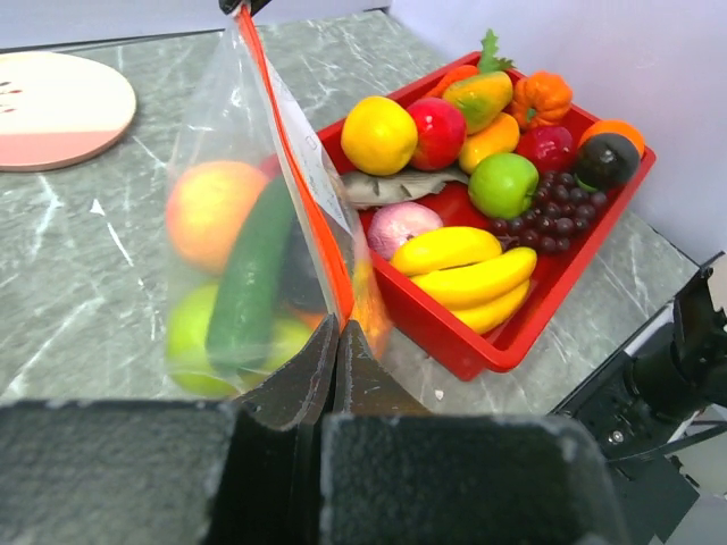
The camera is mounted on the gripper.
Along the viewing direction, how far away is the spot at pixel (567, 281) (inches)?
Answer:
About 16.0 inches.
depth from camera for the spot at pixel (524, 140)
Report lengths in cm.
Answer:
About 58.2 centimeters.
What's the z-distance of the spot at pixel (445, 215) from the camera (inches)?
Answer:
About 20.9 inches.
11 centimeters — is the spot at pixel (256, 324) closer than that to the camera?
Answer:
No.
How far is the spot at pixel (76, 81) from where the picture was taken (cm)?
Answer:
About 54.1 centimeters.
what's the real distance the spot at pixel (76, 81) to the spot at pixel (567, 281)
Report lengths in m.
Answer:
About 0.607 meters.
